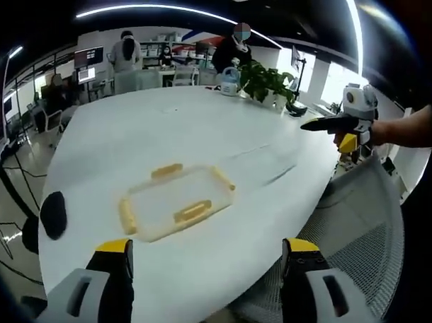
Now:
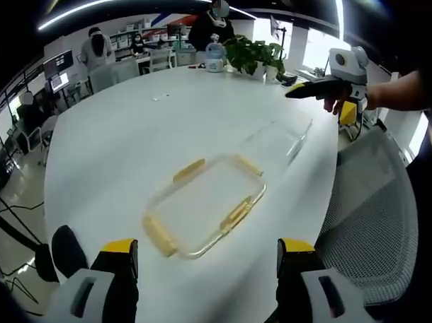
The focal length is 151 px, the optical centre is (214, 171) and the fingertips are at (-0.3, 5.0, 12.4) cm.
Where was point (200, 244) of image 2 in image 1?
[157, 231]
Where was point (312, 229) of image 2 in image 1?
[270, 242]
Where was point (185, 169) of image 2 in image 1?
[162, 169]
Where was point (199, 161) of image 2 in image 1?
[175, 165]
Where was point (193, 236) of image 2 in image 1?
[153, 223]
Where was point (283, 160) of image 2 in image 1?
[261, 180]
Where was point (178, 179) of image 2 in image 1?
[155, 176]
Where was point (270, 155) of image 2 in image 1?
[249, 174]
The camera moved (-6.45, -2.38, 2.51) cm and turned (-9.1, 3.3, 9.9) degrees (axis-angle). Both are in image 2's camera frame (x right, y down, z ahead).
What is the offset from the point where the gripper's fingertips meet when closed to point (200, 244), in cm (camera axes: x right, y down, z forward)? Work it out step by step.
Match in image 1: (157, 231)
Lens distortion: too large to triangulate
Depth by eye ≈ 17.9 cm
Right of the camera ≈ -1.8 cm
Down from the camera ≈ 9.5 cm
Offset = (right, down, depth) − fingertips = (-1.8, 9.5, 17.9) − (-0.3, 5.0, 12.4) = (-1.5, 4.5, 5.5) cm
Between the fingers? no
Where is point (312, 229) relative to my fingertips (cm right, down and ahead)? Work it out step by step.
Match in image 1: (270, 242)
Lens distortion: too large to triangulate
Depth by eye ≈ 19.3 cm
Right of the camera ≈ 15.9 cm
Down from the camera ≈ 9.4 cm
Offset = (right, down, depth) − fingertips = (15.9, 9.4, 19.3) − (-0.3, 5.0, 12.4) = (16.2, 4.4, 6.9) cm
Between the fingers? no
